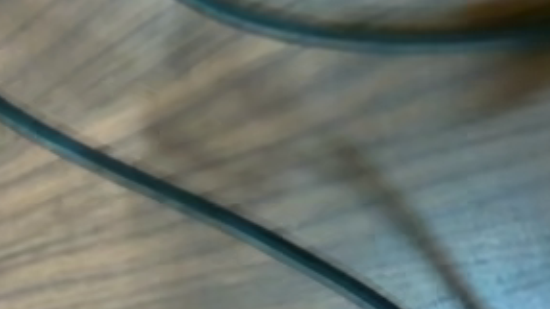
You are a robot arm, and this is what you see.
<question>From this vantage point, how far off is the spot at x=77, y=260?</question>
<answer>18 centimeters.</answer>
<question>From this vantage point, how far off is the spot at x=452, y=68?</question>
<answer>13 centimeters.</answer>
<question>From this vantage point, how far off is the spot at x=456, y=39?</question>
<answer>13 centimeters.</answer>
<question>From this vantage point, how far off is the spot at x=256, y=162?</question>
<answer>15 centimeters.</answer>
